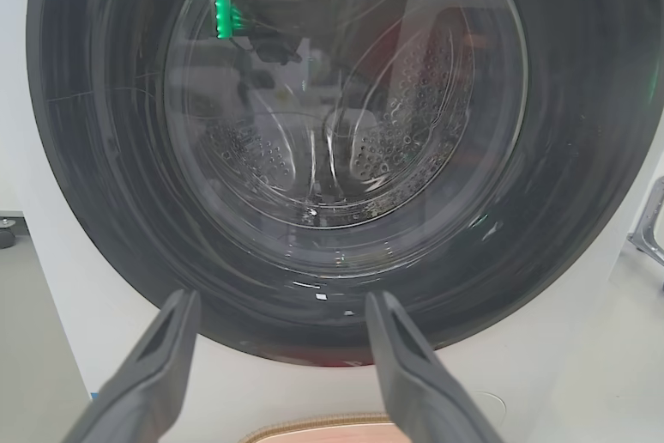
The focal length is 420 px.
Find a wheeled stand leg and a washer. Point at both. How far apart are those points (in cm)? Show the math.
Wheeled stand leg: pixel (643, 238), depth ≈ 101.3 cm
Washer: pixel (346, 119), depth ≈ 38.7 cm
Offset in the image plane ≈ 82.9 cm
Depth offset = 101.3 − 38.7 = 62.6 cm
Straight-line distance = √(offset in the image plane² + depth offset²) = √(82.9² + 62.6²) = 103.9 cm
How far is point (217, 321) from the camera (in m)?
0.40
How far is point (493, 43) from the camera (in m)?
0.33
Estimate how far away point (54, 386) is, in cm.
66.9
